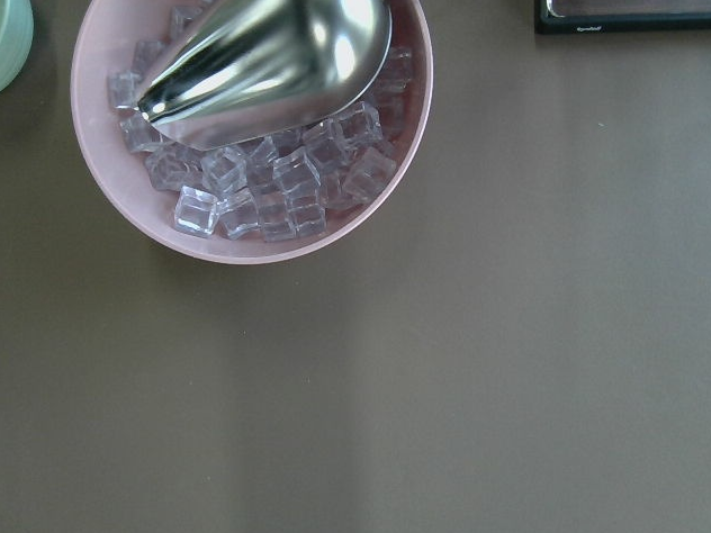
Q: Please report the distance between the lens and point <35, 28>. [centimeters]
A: 39.0 cm
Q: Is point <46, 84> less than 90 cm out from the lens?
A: yes
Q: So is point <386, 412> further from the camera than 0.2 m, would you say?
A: yes
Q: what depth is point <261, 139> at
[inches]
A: 12.3 in
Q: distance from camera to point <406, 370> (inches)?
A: 14.2 in
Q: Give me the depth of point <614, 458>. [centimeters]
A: 34.7 cm
